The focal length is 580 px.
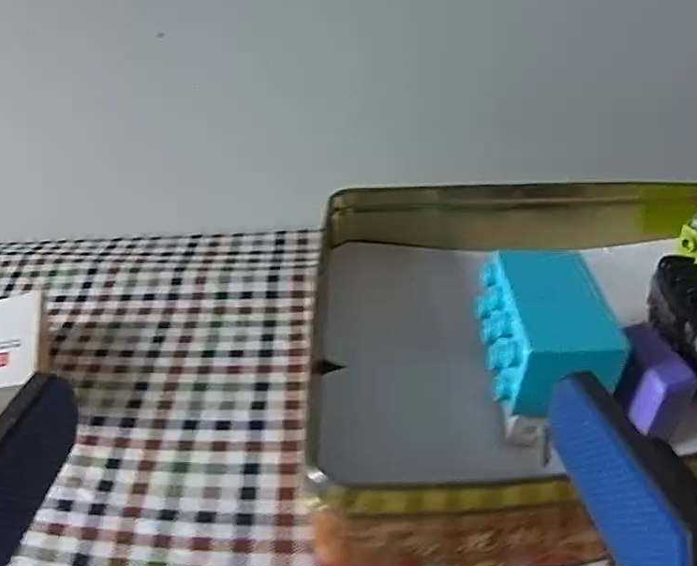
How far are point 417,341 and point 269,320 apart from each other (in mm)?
76

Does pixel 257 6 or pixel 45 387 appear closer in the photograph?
pixel 45 387

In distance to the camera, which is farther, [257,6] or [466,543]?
[257,6]

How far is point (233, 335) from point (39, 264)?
0.144m

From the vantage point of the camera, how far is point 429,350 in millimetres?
237

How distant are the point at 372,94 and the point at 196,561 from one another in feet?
0.833

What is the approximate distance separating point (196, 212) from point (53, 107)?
0.364 feet

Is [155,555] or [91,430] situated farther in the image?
[91,430]

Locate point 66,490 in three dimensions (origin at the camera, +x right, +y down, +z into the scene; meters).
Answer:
(-0.101, 0.080, 0.185)

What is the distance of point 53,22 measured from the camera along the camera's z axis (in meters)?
0.276

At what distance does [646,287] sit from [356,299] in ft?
0.503

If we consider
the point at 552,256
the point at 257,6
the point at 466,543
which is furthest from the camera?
the point at 257,6

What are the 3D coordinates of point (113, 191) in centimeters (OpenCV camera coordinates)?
(-14.5, -5.4, 33.2)

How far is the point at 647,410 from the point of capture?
173mm

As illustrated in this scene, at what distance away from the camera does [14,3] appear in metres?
0.267

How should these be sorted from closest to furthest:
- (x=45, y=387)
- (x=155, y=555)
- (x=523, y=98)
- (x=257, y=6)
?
(x=45, y=387), (x=155, y=555), (x=257, y=6), (x=523, y=98)

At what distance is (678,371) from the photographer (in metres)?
0.170

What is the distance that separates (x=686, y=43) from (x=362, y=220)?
9.72 inches

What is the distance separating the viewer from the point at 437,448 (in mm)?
193

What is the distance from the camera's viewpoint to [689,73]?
0.315 meters

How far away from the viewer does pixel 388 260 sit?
0.288m

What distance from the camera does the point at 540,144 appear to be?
336mm

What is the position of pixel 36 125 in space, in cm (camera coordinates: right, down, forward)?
(-19.2, -9.3, 30.6)
